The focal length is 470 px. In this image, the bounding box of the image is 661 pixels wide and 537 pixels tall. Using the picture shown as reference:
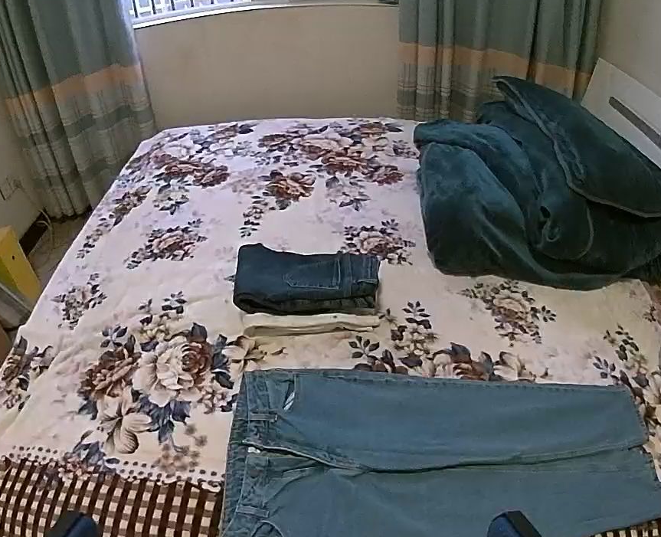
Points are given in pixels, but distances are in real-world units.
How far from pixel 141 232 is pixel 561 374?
1170 millimetres

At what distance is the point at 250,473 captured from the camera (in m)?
0.692

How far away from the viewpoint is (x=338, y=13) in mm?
1778

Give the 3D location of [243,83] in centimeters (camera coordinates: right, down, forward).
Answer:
(-37.0, -86.6, 198.4)

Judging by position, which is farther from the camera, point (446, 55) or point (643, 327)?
point (446, 55)

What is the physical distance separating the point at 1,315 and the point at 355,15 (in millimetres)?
1898

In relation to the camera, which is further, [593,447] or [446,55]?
[446,55]

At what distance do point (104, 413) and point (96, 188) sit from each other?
5.620 ft

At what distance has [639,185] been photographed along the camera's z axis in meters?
1.036

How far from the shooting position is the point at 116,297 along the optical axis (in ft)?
3.492

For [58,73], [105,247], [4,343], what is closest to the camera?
[105,247]

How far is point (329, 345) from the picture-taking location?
946 millimetres

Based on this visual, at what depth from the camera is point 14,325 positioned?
1586mm

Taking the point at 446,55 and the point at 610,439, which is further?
the point at 446,55

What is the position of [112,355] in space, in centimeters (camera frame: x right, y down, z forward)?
(-47.5, 17.3, 91.5)

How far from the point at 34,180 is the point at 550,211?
237.5 cm

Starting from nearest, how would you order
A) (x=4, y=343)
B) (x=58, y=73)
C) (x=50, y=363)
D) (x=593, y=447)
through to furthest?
(x=593, y=447) → (x=50, y=363) → (x=4, y=343) → (x=58, y=73)

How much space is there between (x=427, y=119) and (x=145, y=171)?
3.890 feet

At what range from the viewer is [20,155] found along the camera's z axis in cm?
200.5

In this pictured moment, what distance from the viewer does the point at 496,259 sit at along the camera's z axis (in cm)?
108.6

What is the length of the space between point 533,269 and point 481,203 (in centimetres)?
20.8

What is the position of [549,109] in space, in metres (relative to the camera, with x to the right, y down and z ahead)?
(0.645, -0.504, 1.220)

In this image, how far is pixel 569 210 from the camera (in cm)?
102.0
